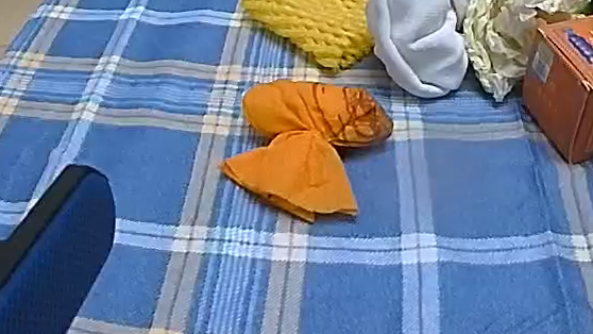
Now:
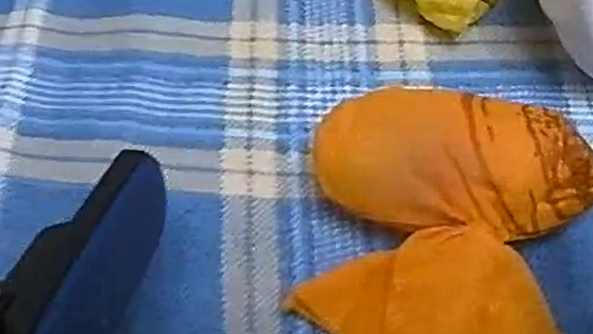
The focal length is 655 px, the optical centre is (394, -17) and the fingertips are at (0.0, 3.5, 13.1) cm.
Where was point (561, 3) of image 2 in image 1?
[376, 43]
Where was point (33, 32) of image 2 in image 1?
[112, 65]
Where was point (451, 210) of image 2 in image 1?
[300, 122]
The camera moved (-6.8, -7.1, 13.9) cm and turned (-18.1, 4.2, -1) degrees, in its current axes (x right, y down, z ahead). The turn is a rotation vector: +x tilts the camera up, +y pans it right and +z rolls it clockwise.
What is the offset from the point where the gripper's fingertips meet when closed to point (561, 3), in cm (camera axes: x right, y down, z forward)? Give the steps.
Same point in image 1: (376, 43)
Lens distortion: small
With the camera's turn undone = (376, 43) rotated by (18.1, -4.2, 1) degrees = (327, -168)
Parallax in x = 327 - 561 = -234 px
Pixels from centre = 327 - 394 = -67 px
Depth = (focal length * move right - pixels from centre * move ahead) / parallax = (655 * (-6.8) - (-67) * 13.9) / (-234) = (-4454 - (-931.3)) / (-234) = -3522.7 / (-234) = 15.1 cm
Right of the camera = (x - centre x) * depth / focal length = (561 - 394) * 15.1 / 655 = 3.8 cm
Down from the camera = (y - centre y) * depth / focal length = (3 - (-17)) * 15.1 / 655 = 0.5 cm
Offset = (right, down, depth) - fingertips = (3.8, 0.5, 15.1) - (0.0, 3.5, 13.1) = (3.8, -3.0, 2.0) cm
Between the fingers? no
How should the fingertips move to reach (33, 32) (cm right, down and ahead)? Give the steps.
Same point in image 1: (112, 65)
Lens distortion: significant, but it mostly cancels in the depth
With the camera's turn undone = (112, 65) rotated by (18.1, -4.2, 1) degrees = (49, -150)
Parallax in y = -150 - 32 = -182 px
Pixels from centre = -150 - (-17) = -133 px
Depth = (focal length * move down - pixels from centre * move ahead) / parallax = (655 * (-7.1) - (-133) * 13.9) / (-182) = (-4650.5 - (-1848.7)) / (-182) = -2801.8 / (-182) = 15.4 cm
Right of the camera: about -9.5 cm
Down from the camera: about 1.3 cm
Offset = (right, down, depth) - fingertips = (-9.5, 1.3, 15.4) - (0.0, 3.5, 13.1) = (-9.5, -2.2, 2.3) cm
Between the fingers? no
